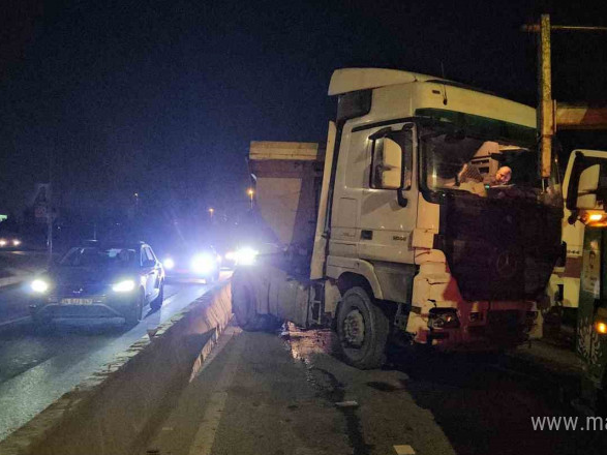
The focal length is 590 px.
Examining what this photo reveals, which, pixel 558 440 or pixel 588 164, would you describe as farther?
pixel 588 164

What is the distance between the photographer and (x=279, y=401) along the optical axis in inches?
249

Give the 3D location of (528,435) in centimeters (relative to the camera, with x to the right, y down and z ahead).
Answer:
(204, 189, 516)

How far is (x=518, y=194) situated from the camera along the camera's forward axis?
695 centimetres

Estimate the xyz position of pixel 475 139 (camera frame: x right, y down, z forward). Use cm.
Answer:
(212, -109, 708)

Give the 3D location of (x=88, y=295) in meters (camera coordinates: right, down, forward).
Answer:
(-3.80, 1.20, 10.77)

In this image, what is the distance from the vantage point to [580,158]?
683 cm

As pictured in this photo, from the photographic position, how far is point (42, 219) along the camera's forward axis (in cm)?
2816

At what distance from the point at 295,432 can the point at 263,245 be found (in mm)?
5716

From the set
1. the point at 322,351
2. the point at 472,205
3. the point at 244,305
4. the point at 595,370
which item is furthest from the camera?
the point at 244,305

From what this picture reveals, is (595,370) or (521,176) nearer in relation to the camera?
(595,370)

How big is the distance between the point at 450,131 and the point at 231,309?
7994 millimetres

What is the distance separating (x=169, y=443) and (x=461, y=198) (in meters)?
3.92

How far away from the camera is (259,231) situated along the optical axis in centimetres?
1082

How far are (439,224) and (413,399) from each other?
6.39 feet

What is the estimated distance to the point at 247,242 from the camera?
11.4 metres

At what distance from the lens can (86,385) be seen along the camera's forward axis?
424cm

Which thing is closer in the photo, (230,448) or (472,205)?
(230,448)

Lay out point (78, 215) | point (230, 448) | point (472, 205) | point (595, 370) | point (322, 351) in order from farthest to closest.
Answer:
1. point (78, 215)
2. point (322, 351)
3. point (472, 205)
4. point (230, 448)
5. point (595, 370)

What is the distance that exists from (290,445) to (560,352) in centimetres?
572

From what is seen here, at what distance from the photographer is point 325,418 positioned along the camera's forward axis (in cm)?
571

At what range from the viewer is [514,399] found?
635 cm

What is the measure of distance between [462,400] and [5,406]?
4806 mm
